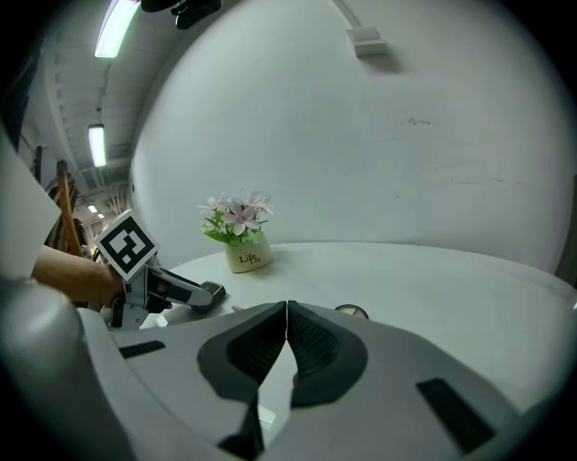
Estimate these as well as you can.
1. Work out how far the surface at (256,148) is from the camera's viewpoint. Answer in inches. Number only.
16.5
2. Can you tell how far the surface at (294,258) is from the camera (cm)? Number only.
35.6
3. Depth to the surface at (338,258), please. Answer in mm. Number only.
314
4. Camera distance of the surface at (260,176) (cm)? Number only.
44.9
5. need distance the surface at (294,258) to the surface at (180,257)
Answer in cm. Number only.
133.5
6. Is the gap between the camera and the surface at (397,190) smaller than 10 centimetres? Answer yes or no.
no
